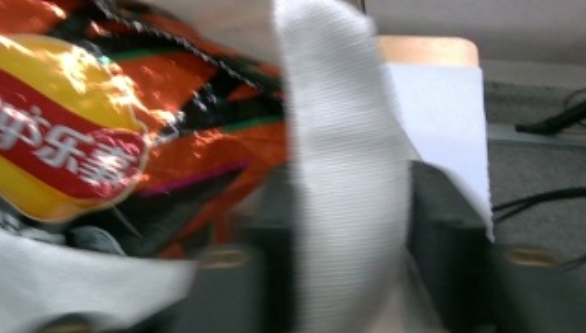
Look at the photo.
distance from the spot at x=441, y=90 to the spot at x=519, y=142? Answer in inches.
Straight line: 42.9in.
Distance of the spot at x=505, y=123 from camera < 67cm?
no
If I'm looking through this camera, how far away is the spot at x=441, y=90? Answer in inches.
Somewhere near 13.5in.
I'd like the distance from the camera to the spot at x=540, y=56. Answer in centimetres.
The depth is 159.4cm.
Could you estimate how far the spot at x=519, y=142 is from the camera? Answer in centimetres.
It's roughly 124.7cm from the lens.
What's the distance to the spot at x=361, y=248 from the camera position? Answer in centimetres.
8.9cm, roughly.
